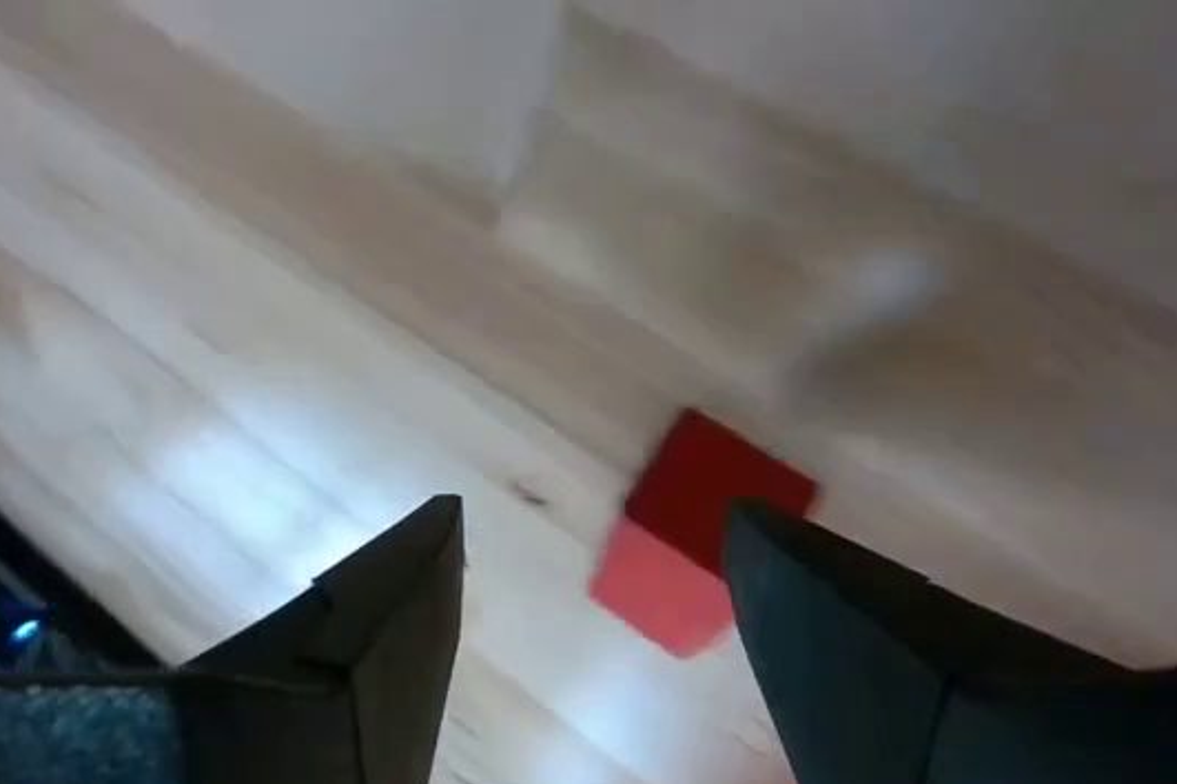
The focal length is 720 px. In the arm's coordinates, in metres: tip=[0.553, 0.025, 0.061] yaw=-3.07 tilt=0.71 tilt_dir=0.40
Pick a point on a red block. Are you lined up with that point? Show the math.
Red block: at (701, 532)
Spot straight below the gripper: (705, 426)
Offset right in the picture ≈ 0.007 m
Offset up in the picture ≈ -0.017 m
Picture right, in the arm's axes = (cos(yaw), sin(yaw)) = (cos(-3.07), sin(-3.07)) = (-0.997, -0.072)
Picture up, in the arm's axes = (-sin(yaw), cos(yaw)) = (0.072, -0.997)
Move = offset right * picture right + offset up * picture up = 0.007 * (-0.997, -0.072) + (-0.017) * (0.072, -0.997) = (-0.008, 0.016) m
New position = tip + move = (0.553, 0.025) + (-0.008, 0.016) = (0.545, 0.041) m
Distance to move = sqrt((-0.008)^2 + 0.016^2) = 0.018 m
Lined up (within 0.02 m)? 0.018 < 0.02, so yes
